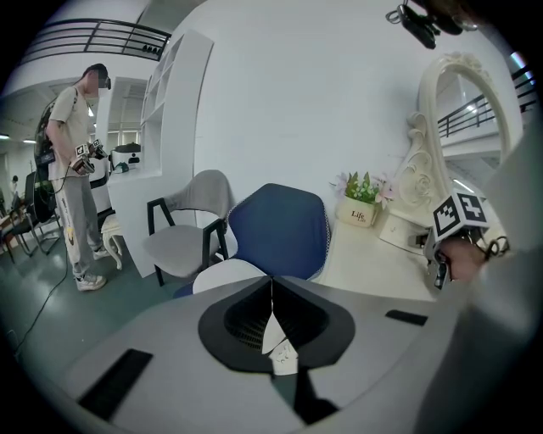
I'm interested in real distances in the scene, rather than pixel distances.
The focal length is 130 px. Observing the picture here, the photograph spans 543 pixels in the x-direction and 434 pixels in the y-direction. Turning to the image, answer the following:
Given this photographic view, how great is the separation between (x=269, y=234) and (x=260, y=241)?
0.06m

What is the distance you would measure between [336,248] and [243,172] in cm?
57.9

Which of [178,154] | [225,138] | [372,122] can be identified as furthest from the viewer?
[178,154]

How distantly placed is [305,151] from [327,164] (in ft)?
0.33

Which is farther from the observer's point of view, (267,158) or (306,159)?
(267,158)

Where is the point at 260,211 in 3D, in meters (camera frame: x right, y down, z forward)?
(-0.046, -0.017, 0.550)

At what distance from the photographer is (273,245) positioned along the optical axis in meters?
0.53

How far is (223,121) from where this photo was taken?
630 mm

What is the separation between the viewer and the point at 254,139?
564mm

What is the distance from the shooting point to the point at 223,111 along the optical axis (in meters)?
0.61

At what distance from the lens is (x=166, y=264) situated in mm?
474

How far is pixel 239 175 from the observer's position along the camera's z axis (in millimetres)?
670

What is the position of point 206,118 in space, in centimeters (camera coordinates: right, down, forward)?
(-43.3, -65.8, 69.1)

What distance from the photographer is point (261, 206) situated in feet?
1.81

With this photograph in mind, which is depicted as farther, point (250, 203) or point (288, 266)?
point (250, 203)

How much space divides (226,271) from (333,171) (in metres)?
0.60

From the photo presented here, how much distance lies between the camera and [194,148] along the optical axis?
2.707 feet
